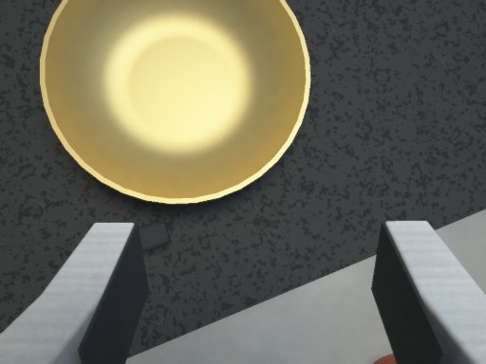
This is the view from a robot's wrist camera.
Q: what's the forward distance to the point at (370, 197) from the fingertips along the approach axis
(A) 18 centimeters (B) 11 centimeters (C) 31 centimeters (D) 54 centimeters
A: A
Q: Along the approach direction, how far must the gripper still advance to reach the point at (326, 9)?
(A) 26 centimeters (B) 12 centimeters
A: A
Q: Which way is the bowl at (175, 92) from the fingertips, left or right, and how far?
(A) right: 6 centimeters (B) left: 6 centimeters
A: B
Q: Identify whether the point at (388, 14) is left or right of the gripper in the image.
(A) left (B) right
A: B
